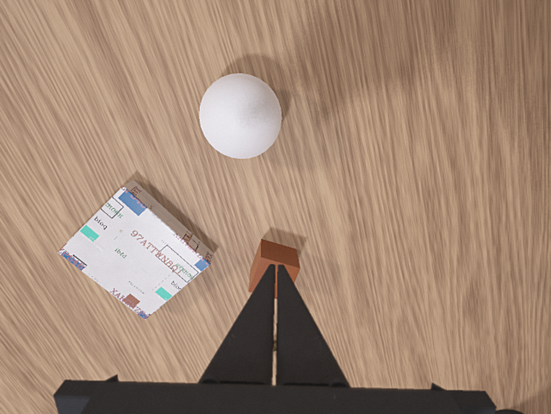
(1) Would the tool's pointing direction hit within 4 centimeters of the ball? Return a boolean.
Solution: False
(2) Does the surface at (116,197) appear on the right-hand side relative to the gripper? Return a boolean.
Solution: False
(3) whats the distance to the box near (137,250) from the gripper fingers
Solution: Around 19.8 centimeters.
